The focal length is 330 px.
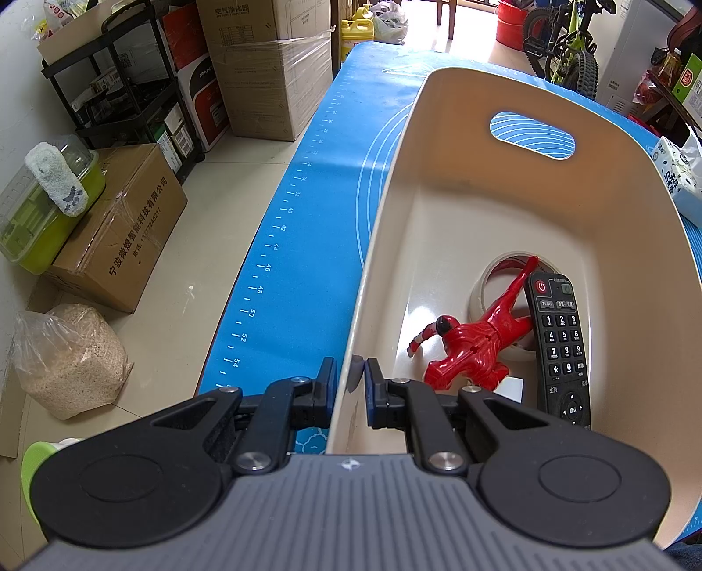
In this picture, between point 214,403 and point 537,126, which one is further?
point 537,126

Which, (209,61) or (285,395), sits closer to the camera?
(285,395)

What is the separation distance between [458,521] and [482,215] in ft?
0.899

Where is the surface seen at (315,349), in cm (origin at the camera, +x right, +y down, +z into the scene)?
(-2.5, 4.2, 22.3)

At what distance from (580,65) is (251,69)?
857mm

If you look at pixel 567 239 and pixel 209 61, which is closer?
pixel 567 239

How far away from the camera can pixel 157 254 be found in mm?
775

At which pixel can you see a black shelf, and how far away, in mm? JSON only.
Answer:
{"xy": [123, 92], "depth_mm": 598}

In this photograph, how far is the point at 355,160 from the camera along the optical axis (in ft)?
1.015

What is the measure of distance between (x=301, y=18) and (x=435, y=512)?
1043 millimetres

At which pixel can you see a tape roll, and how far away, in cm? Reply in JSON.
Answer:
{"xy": [482, 285], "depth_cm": 22.0}

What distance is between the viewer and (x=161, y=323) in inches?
27.63

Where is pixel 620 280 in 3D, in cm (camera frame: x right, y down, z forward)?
(21.8, -0.7, 20.0)

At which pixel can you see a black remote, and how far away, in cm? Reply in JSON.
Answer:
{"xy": [559, 347], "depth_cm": 18.2}

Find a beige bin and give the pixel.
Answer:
(386,228)

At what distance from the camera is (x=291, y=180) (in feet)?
0.980

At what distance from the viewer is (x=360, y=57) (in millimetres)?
420

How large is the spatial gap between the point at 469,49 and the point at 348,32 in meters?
0.846

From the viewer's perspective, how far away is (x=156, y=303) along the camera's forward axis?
0.725m

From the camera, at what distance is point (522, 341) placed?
193 millimetres

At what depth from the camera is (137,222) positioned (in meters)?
0.669
